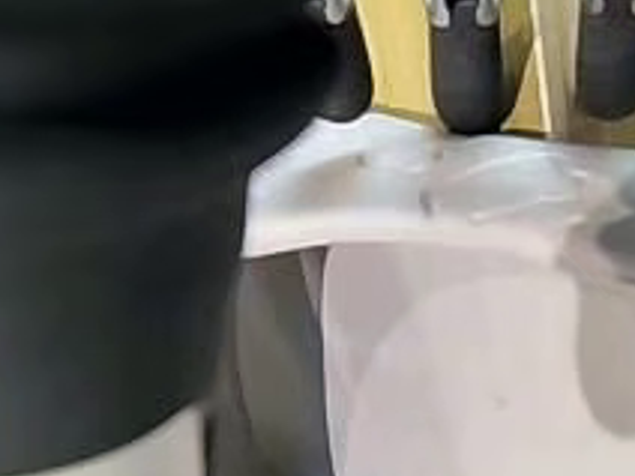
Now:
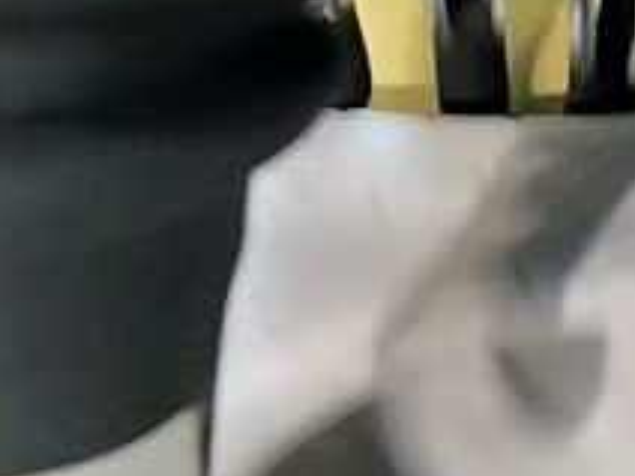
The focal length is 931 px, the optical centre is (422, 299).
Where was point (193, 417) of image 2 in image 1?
on the gripper
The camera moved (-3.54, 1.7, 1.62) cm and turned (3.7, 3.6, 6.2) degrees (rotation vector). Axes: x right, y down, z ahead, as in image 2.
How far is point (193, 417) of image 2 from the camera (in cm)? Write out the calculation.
Same point in image 1: it moves with the camera, so can't triangulate
Depth ≈ 6.6 cm
